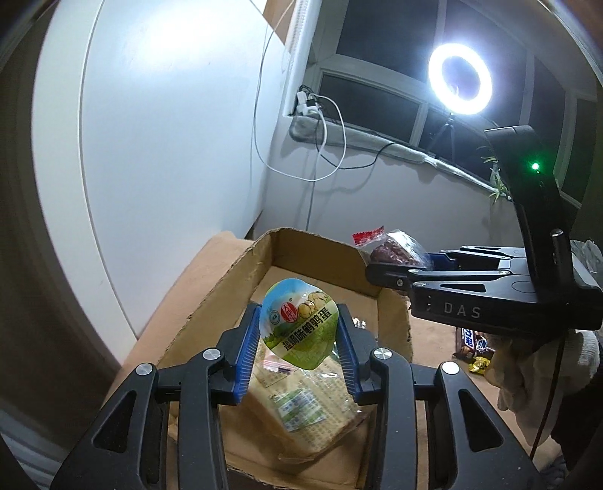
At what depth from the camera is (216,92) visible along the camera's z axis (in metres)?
0.230

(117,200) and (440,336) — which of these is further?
(440,336)

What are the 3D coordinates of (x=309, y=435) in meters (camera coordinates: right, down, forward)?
(0.008, 0.120, 0.115)

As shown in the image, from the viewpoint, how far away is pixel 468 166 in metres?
1.178

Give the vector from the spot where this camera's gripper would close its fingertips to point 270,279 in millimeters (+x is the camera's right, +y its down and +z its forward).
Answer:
(-32, 1, 158)

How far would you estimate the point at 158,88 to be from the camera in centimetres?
13.4

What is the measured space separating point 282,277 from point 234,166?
0.229m

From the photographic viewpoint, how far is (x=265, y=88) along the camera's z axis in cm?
40.0

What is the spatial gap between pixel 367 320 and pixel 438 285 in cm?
17.1

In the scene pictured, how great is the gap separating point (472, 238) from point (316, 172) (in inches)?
25.26

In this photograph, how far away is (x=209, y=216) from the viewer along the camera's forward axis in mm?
341

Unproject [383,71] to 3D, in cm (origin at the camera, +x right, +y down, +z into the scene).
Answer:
(50.6, -105.2, 98.8)

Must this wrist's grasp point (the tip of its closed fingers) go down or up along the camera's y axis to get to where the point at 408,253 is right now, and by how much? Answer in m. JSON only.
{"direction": "up", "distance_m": 0.033}

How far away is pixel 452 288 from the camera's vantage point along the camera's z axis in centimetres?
9.2

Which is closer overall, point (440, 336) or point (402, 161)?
point (440, 336)

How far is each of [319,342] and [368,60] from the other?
1495mm

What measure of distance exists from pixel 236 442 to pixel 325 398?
0.075 meters

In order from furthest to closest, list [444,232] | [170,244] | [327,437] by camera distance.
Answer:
[444,232]
[170,244]
[327,437]

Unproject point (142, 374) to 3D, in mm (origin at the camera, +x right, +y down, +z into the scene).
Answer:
(-55, 44, 60)

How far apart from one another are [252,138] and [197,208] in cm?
23.0

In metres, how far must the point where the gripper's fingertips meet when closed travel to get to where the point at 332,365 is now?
0.073

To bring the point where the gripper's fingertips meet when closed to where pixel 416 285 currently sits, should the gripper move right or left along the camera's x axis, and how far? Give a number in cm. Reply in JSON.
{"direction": "right", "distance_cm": 6.2}

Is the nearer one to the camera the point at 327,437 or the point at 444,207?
the point at 327,437

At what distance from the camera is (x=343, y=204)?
0.718m

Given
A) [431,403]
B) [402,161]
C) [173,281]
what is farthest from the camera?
[402,161]

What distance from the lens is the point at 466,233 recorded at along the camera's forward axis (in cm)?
69.7

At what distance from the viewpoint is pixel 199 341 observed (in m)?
0.161
